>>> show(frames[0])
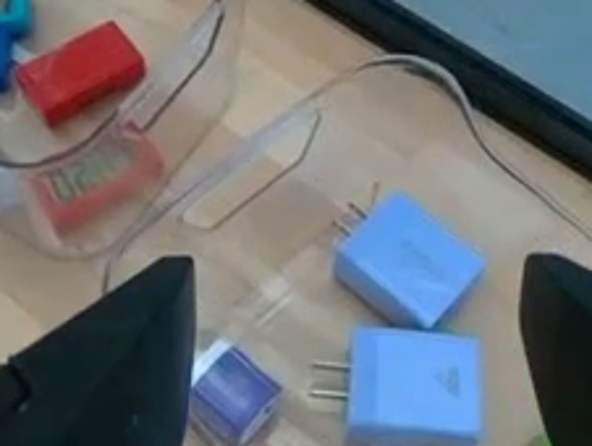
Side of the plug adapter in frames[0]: right.
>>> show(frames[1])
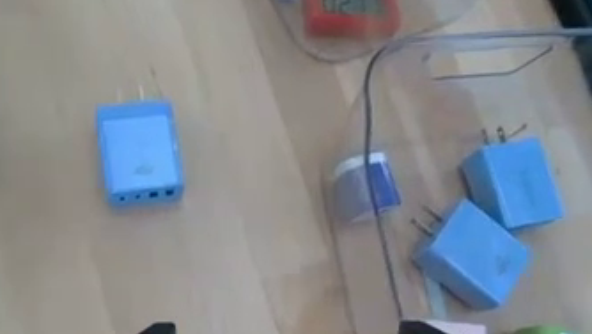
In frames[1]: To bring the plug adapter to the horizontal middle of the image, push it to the right.
